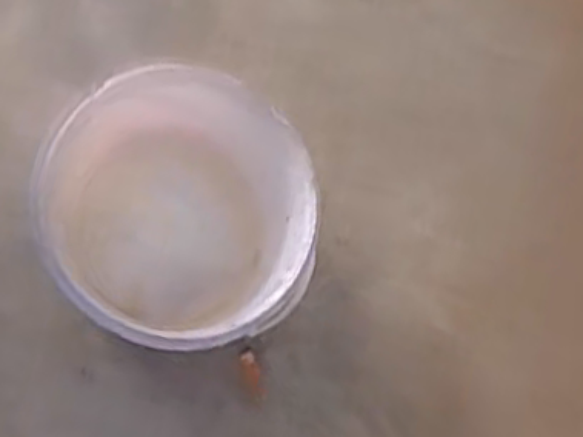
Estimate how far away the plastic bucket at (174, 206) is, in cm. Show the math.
Edges: (30, 204), (319, 204)
Physical size: about 18.7 cm
Apparent size = 319 - 30 = 289 px
Focal length: about 970 px
Depth = focal length * physical size / apparent size = 970 * 18.7 / 289 = 62.8 cm
